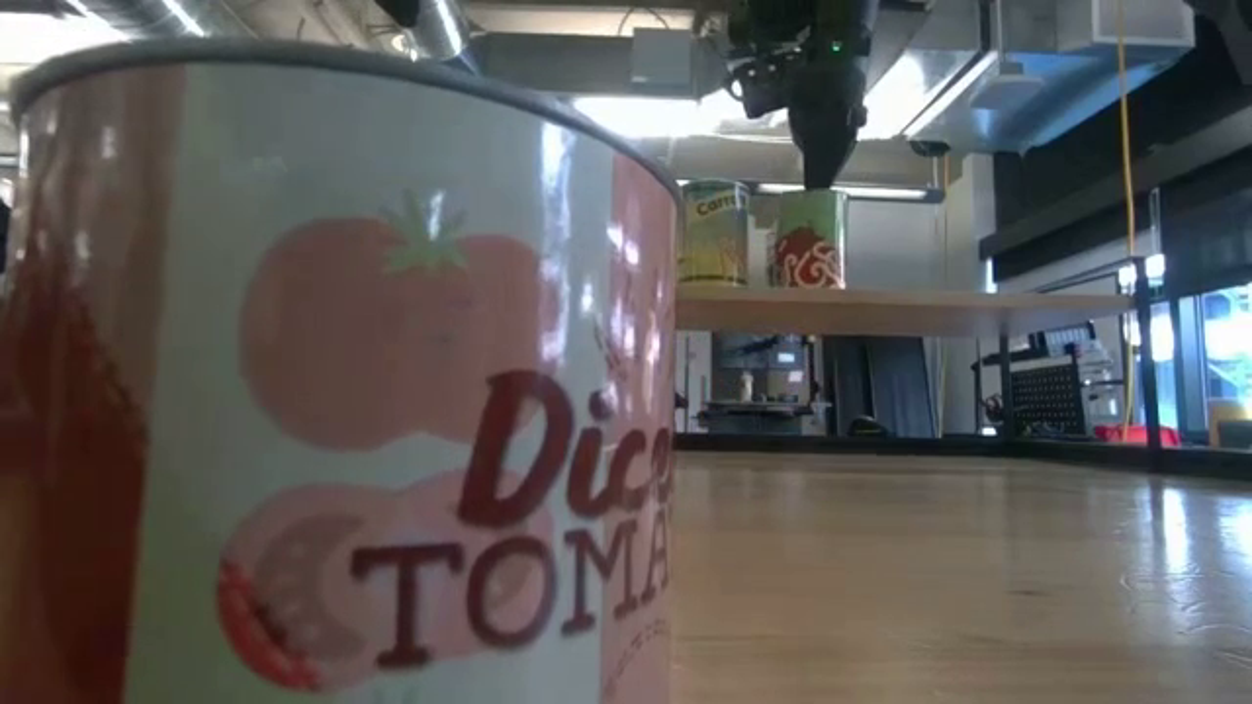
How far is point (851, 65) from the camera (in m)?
0.487
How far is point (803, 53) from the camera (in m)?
0.561
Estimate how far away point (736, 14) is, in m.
0.601
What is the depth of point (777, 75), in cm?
56.6
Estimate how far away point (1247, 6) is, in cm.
41.2
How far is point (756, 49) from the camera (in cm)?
55.8
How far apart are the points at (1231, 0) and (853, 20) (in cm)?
24.6
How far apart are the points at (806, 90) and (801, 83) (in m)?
0.008
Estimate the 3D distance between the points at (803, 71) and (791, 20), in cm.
13.0
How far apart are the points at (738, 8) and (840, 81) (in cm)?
16.7
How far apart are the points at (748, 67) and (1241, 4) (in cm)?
32.8
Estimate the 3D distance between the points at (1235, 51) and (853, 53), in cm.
25.3
